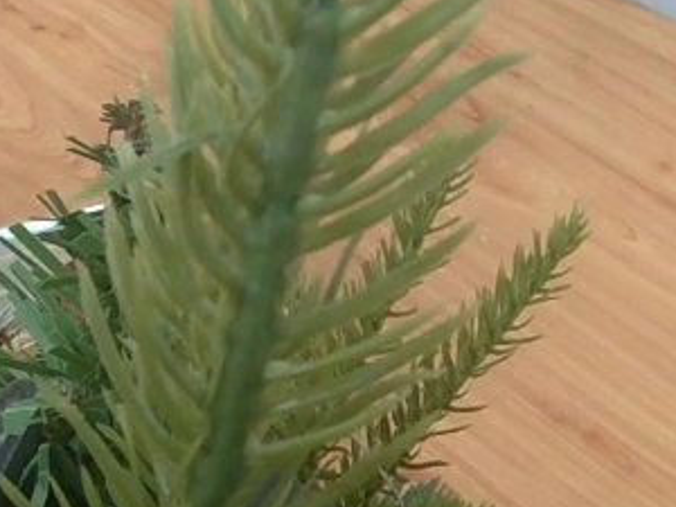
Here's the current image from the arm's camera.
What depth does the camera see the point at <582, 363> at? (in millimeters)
539 millimeters, roughly.
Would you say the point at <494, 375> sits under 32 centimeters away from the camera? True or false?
false
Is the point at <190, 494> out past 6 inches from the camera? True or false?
false
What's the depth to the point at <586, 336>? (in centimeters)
I'd estimate 54.7 centimeters.
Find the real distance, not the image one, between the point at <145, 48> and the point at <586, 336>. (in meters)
Roughly 0.336 meters.
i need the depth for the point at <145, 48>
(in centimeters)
The depth is 65.3 centimeters.
